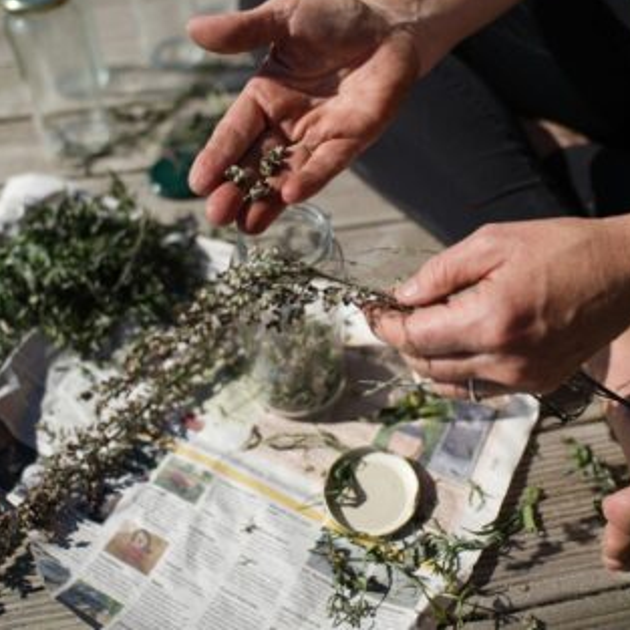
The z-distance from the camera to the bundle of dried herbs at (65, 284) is 1076 millimeters.
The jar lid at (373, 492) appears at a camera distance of 971 millimeters.
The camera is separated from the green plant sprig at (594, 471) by 987 millimeters.
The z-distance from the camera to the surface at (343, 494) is 970 millimeters.
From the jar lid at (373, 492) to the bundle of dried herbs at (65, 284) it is 282 millimeters.
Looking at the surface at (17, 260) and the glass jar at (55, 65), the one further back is the glass jar at (55, 65).
